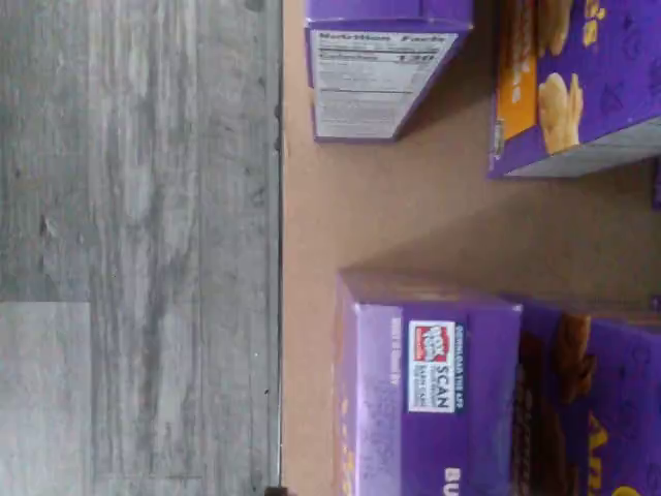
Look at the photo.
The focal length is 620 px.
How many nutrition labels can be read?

Just one.

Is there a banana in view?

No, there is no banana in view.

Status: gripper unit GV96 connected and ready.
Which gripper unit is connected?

The connected gripper unit is GV96.

Tell me the distance between the point at (194, 28) and the point at (309, 227). Measure in inches. A rough figure will do. Tell me briefly.

Looks like 7 inches.

Please determine how far apart the purple box at (434, 388) and the grey wood floor at (134, 238) are. Measure in inches. A rough figure will do. Tell me briefly.

Close to 13 inches.

Determine the distance from the point at (251, 407) to the point at (107, 241). Measure in inches. A rough figure will do. Tell me briefly.

approx 6 inches

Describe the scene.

Several purple snack boxes sit on a plain brown surface on the right side of the view. To the left is a grey surface with a wood-grain look.

